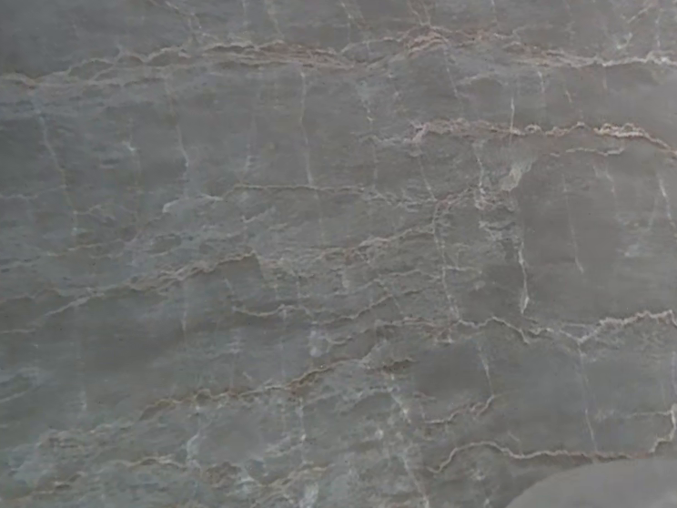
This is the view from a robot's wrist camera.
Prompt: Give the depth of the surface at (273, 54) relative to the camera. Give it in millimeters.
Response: 199 millimeters, roughly.

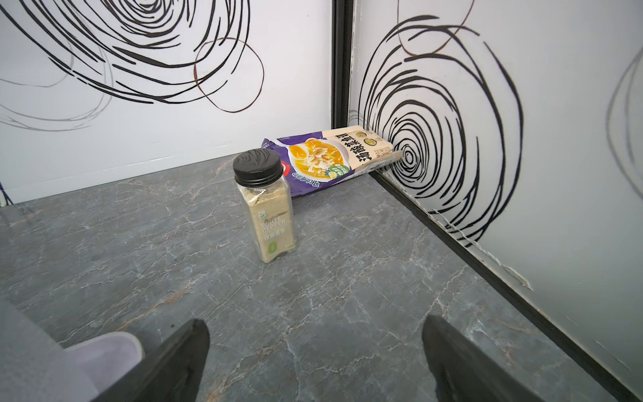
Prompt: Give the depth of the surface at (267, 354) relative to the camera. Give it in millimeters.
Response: 179 millimeters, roughly.

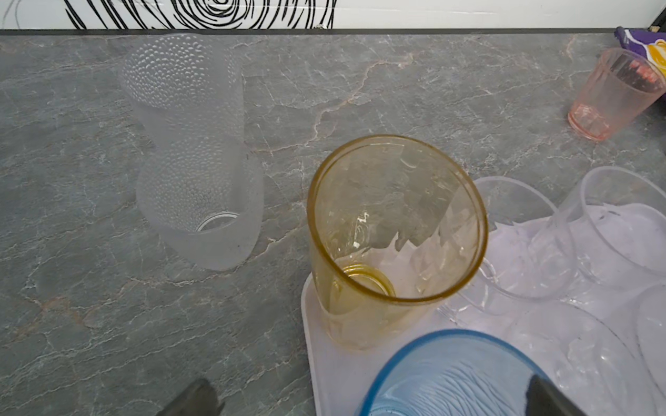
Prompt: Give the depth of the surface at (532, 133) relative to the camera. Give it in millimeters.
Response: 395 millimeters, roughly.

